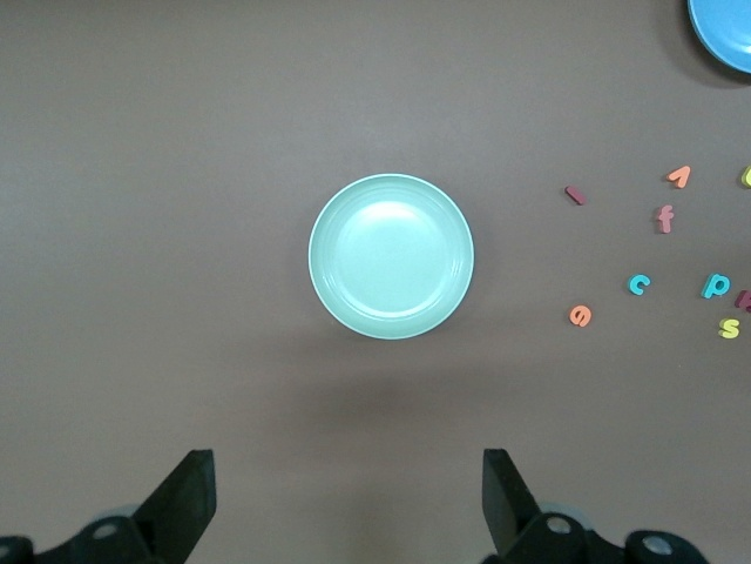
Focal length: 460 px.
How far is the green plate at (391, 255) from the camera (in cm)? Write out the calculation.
True size ≈ 19.8 cm
Opposite edges: (308, 256), (474, 256)
Size in pixels = 474 − 308 = 166 px
Distance from the camera = focal length × true size ÷ size in pixels = 460 × 19.8 ÷ 166 = 54.9 cm
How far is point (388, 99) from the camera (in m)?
0.540
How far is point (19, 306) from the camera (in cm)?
58.7
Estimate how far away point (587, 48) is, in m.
0.527
